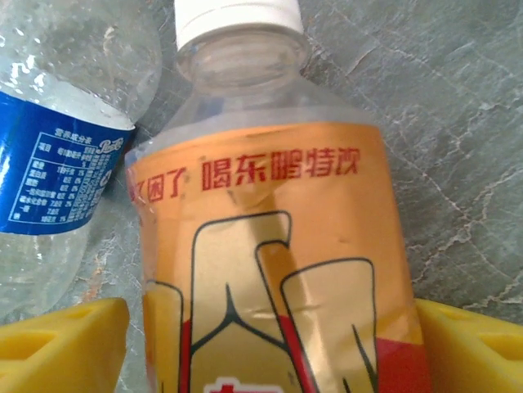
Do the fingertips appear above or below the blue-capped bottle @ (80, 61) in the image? below
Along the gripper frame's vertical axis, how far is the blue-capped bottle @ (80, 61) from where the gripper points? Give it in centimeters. up by 6.3 cm
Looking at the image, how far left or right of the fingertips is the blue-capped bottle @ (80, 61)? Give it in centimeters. left by 8.4 cm
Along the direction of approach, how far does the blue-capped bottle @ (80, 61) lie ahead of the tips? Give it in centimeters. 8.6 cm
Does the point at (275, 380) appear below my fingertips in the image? yes
